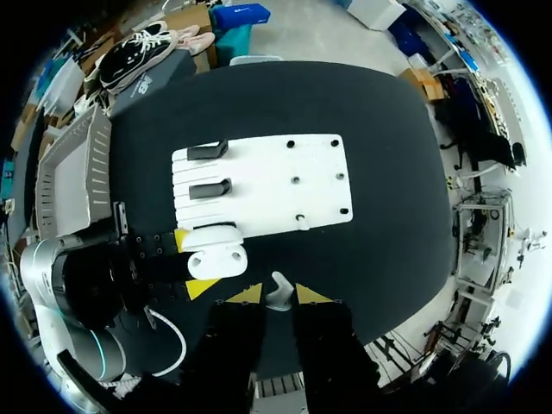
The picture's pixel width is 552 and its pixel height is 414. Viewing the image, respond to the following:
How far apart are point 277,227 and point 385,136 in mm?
306

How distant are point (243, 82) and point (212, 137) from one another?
0.428 ft

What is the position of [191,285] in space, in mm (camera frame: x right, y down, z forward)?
(-76, 60, 137)

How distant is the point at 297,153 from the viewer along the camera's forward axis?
28.8 centimetres

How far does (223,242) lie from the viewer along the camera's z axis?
0.131 metres

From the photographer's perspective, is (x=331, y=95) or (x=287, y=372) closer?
(x=331, y=95)

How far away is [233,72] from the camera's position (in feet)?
0.882

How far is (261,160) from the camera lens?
0.919 ft

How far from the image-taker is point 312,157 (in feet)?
0.958

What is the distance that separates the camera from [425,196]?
0.348 meters

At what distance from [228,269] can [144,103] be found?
0.386m

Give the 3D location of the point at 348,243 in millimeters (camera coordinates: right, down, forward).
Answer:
(128, 50, 318)

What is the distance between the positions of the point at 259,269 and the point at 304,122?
269mm

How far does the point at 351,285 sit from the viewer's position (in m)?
0.327

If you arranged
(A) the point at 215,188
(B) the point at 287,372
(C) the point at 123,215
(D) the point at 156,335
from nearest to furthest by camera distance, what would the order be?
(C) the point at 123,215, (A) the point at 215,188, (D) the point at 156,335, (B) the point at 287,372

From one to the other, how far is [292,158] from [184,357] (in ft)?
1.540

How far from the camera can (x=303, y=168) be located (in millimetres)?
290

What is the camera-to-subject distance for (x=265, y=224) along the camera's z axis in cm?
28.7

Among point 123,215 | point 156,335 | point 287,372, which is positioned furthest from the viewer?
point 287,372

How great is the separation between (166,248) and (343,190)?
0.279 metres

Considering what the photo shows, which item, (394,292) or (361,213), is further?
(394,292)

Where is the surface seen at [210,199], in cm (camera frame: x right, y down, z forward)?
(-11.0, -2.7, 27.1)

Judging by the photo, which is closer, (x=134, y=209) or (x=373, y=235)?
(x=134, y=209)
